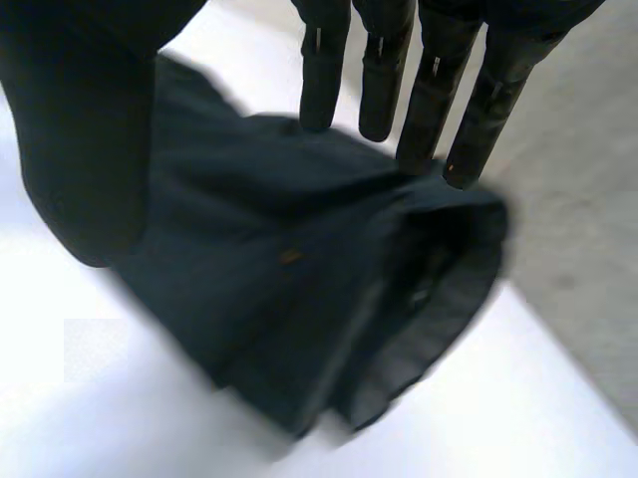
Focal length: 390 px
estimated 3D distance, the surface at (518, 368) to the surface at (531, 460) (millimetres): 130
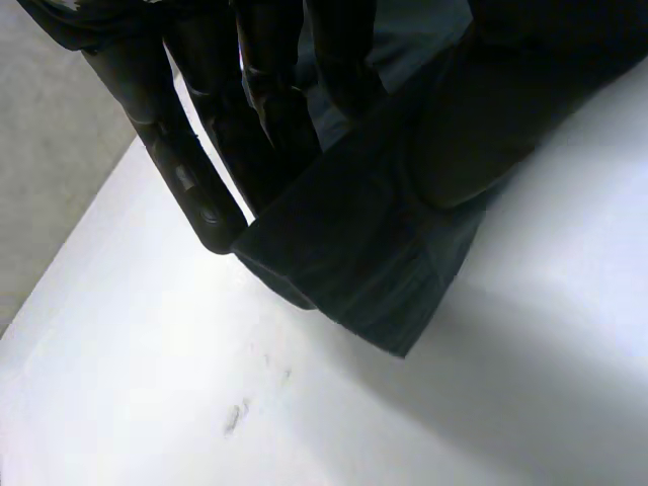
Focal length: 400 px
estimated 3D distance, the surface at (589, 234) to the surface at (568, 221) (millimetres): 12
